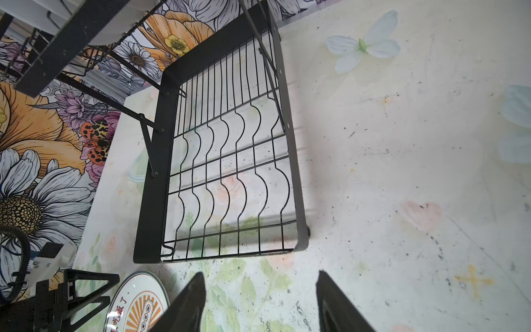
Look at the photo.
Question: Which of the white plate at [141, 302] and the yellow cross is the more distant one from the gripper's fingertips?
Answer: the white plate

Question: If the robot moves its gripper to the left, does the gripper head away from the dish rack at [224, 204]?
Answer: nope

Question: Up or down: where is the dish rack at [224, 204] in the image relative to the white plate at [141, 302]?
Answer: up

